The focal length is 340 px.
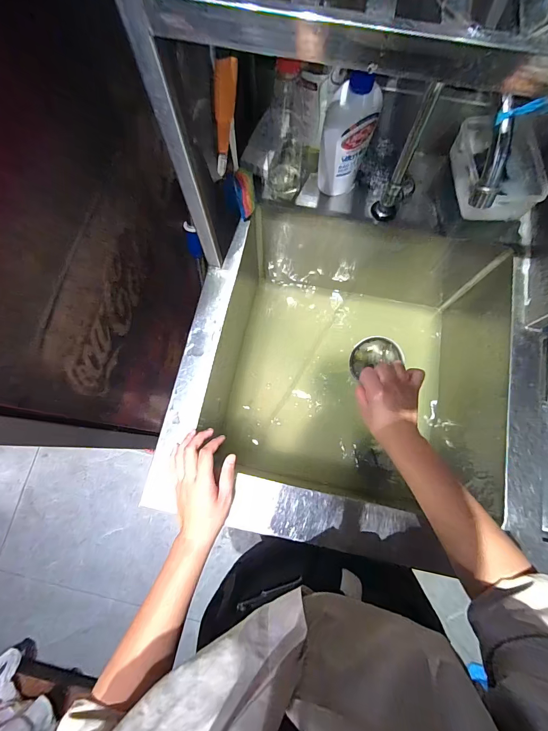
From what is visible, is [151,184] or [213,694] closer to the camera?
[213,694]

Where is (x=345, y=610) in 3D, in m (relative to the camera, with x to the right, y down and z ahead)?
(0.063, 0.213, 0.297)

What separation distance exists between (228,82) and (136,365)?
0.466 metres

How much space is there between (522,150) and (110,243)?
2.075 ft

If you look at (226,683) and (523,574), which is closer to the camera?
(226,683)

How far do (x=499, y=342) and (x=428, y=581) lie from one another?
518 millimetres

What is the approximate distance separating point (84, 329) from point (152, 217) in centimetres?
23.2

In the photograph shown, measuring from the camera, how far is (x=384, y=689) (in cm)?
21.5

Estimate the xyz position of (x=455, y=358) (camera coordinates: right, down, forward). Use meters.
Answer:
(0.374, -0.014, 0.703)

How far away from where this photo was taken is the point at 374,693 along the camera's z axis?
0.696 feet

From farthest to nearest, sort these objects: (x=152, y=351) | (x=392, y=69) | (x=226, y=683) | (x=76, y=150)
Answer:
(x=152, y=351) → (x=392, y=69) → (x=76, y=150) → (x=226, y=683)

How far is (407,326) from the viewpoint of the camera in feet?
2.634

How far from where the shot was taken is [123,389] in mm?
618

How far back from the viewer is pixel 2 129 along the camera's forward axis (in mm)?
296

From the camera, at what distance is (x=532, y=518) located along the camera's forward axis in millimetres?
475

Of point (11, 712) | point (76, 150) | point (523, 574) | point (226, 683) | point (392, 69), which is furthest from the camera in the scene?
point (11, 712)

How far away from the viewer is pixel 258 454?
76.0 centimetres

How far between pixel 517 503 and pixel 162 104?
0.635m

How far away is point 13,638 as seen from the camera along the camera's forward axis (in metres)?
1.154

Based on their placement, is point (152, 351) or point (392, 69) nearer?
point (392, 69)

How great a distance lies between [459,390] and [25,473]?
150.7 cm

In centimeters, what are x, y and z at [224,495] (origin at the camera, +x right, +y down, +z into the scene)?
(-6.4, 16.9, 44.4)

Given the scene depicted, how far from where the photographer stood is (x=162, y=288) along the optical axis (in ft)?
2.220
